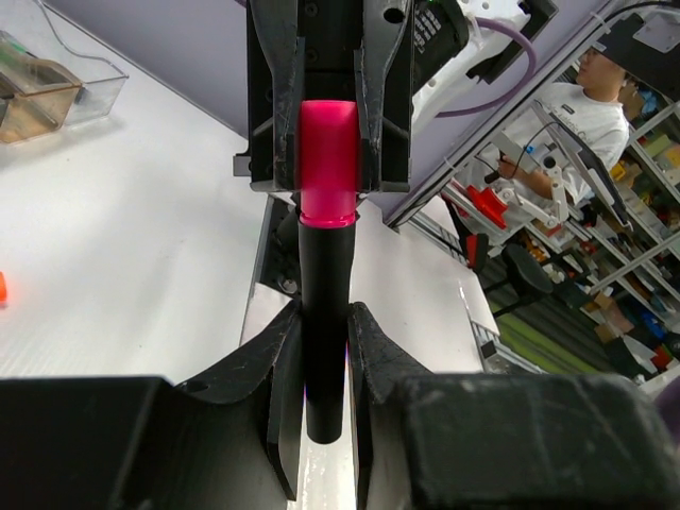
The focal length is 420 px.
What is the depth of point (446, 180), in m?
0.864
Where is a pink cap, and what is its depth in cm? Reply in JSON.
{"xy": [329, 122], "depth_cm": 10.9}
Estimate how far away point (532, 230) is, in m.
4.134
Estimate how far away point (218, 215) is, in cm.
56.7
